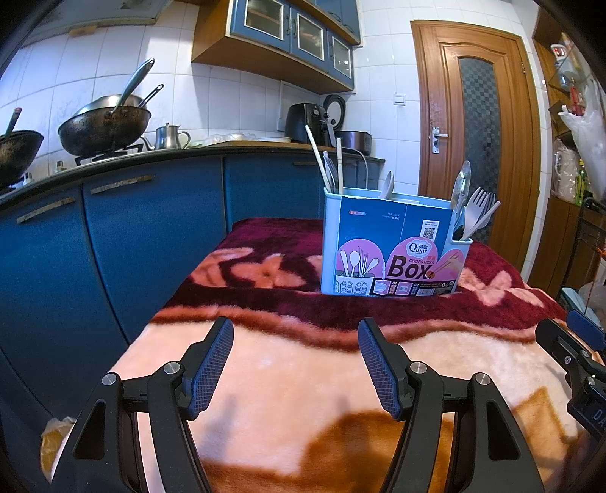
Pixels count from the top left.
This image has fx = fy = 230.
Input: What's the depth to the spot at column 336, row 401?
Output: 13.7 cm.
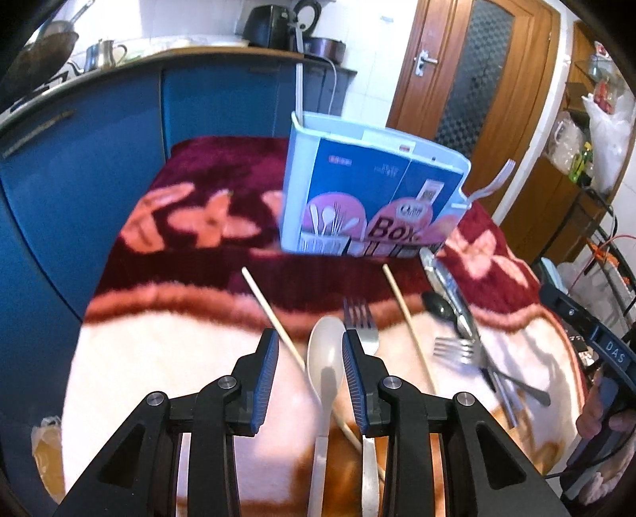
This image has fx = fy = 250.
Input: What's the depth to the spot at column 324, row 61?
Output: 79.5 cm.
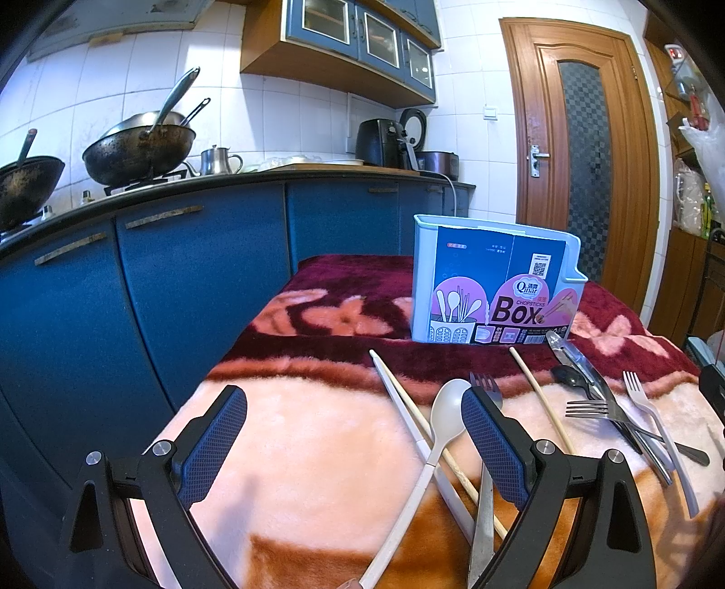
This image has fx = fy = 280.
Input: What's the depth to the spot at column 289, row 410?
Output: 18.3 cm.
